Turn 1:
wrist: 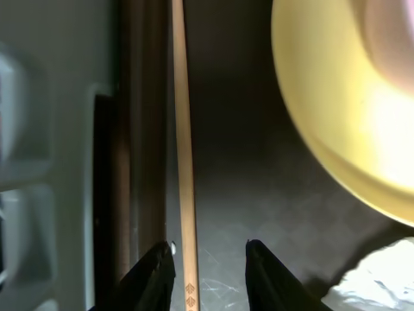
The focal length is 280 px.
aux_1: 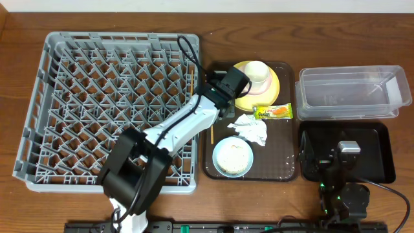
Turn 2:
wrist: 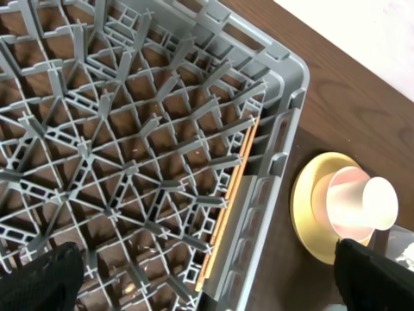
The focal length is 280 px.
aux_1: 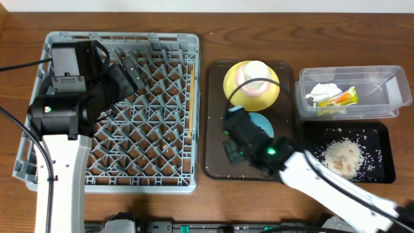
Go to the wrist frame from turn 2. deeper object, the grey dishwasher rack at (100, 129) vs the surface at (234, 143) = surface at (234, 143)
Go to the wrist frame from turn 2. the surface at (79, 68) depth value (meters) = 0.35
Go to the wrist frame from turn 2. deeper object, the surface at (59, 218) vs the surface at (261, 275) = surface at (261, 275)
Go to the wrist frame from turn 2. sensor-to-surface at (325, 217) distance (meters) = 0.43
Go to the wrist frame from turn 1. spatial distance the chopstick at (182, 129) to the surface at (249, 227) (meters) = 0.06
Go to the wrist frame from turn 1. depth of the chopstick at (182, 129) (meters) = 0.14
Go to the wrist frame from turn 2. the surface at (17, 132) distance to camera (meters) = 0.32
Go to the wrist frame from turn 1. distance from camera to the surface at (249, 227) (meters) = 0.15
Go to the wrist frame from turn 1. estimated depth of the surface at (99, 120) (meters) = 0.14
